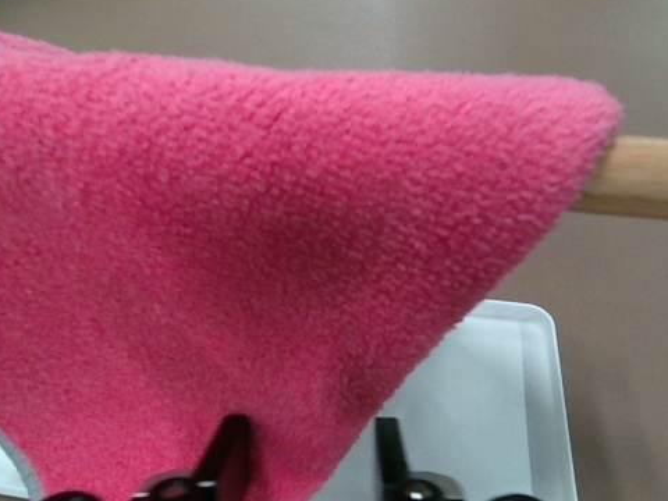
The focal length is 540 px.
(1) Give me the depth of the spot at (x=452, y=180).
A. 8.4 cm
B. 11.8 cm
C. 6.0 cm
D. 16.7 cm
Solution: A
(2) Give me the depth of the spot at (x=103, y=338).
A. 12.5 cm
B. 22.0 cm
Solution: A
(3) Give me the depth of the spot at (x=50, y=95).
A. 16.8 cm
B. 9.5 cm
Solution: B
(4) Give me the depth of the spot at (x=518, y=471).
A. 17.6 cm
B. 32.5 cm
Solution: A
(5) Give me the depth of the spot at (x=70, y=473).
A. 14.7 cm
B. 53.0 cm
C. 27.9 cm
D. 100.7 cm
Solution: A
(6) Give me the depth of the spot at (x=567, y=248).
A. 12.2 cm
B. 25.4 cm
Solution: B
